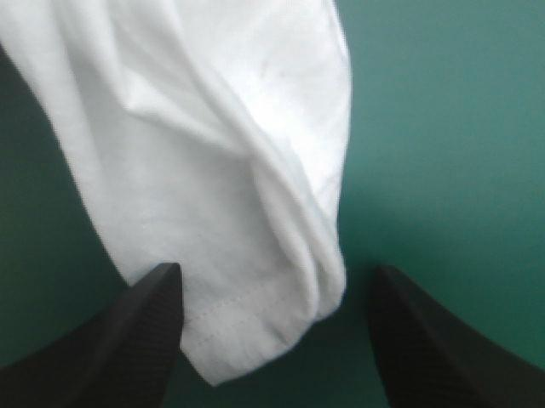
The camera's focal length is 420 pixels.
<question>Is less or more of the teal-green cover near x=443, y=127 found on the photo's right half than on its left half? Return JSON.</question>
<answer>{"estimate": "more"}</answer>
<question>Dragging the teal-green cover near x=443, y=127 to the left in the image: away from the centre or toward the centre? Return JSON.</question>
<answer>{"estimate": "toward the centre"}</answer>
